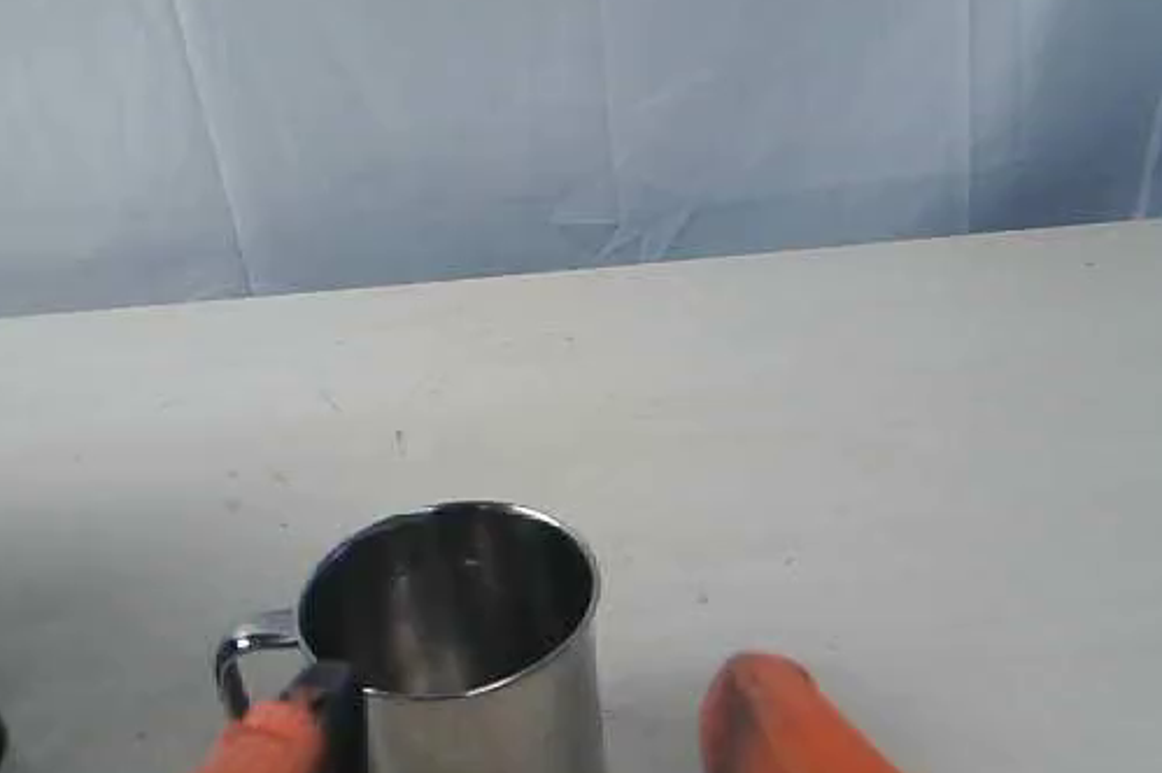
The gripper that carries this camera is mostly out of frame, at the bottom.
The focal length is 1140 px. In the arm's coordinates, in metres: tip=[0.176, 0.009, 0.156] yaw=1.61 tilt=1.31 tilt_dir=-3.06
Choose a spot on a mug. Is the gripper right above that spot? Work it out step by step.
Mug: at (457, 697)
Going straight down, the gripper lands: below the image
Error right in the image ~ -0.036 m
Error up in the image ~ 0.112 m
Image right, in the arm's axes = (cos(yaw), sin(yaw)) = (cos(1.61), sin(1.61)) = (-0.039, 0.999)
Image up, in the arm's axes = (-sin(yaw), cos(yaw)) = (-0.999, -0.039)
Move = error right * image right + error up * image up = -0.036 * (-0.039, 0.999) + 0.112 * (-0.999, -0.039) = (-0.110, -0.040) m
Target = tip + move = (0.176, 0.009) + (-0.110, -0.040) = (0.066, -0.031) m
Length of the move = sqrt((-0.110)**2 + (-0.040)**2) = 0.117 m
Lined up (within 0.02 m)? 0.117 >= 0.02, so no
